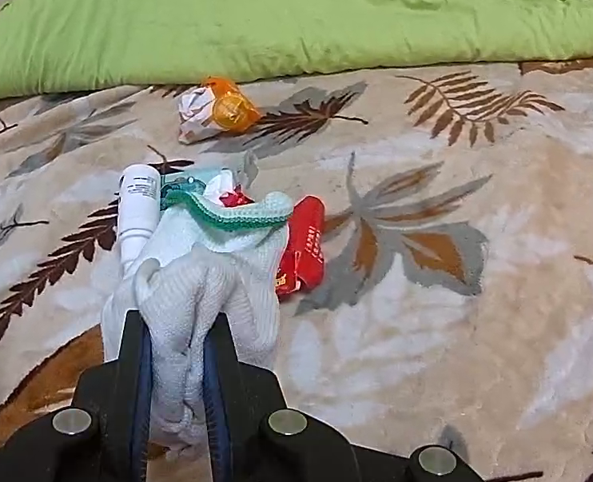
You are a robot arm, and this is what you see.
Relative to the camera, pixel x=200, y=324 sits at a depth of 114 millimeters.
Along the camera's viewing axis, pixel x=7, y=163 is 479 millimeters out.
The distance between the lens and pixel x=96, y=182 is 400 millimeters.
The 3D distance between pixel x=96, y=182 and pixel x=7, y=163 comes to 172 millimeters.
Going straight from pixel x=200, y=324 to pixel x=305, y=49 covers 468 millimeters.
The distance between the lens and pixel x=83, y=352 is 263 millimeters.
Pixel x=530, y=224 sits 287 millimeters from the camera.
